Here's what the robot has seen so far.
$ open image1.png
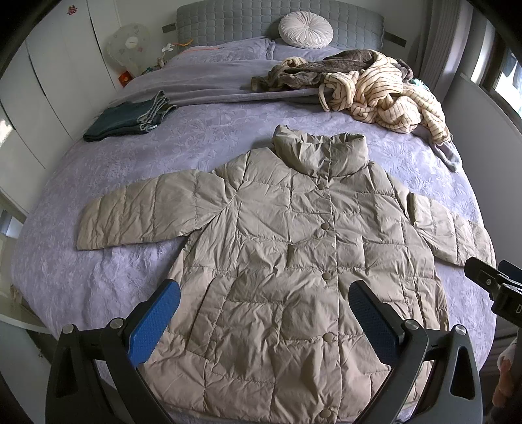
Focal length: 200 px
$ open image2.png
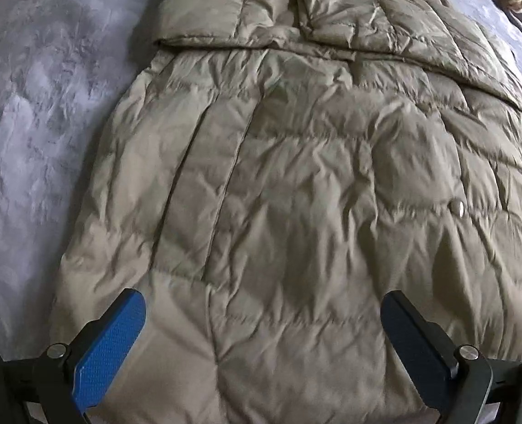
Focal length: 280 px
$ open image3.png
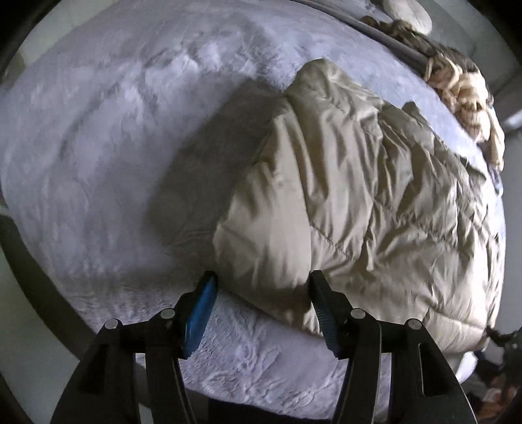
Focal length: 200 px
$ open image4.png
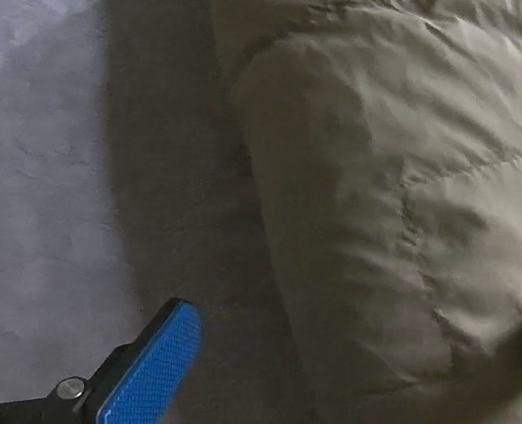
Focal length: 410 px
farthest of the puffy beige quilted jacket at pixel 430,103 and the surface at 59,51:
The surface at 59,51.
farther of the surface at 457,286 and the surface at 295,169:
The surface at 295,169.
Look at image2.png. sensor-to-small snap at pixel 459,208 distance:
175 mm.
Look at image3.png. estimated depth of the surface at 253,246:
110 mm.
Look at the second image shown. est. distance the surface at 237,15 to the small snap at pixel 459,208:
260 mm.
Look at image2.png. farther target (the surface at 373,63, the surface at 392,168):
The surface at 373,63.
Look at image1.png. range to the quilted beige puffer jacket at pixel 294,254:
295 mm.
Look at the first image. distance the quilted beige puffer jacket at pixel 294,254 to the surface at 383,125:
559 mm.
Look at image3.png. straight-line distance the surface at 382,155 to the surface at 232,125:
149 mm.
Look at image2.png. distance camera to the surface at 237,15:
228 mm.
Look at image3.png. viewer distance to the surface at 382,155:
159 mm.
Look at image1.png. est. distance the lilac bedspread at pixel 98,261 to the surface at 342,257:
465 mm.
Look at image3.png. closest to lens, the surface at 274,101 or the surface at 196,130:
The surface at 196,130.
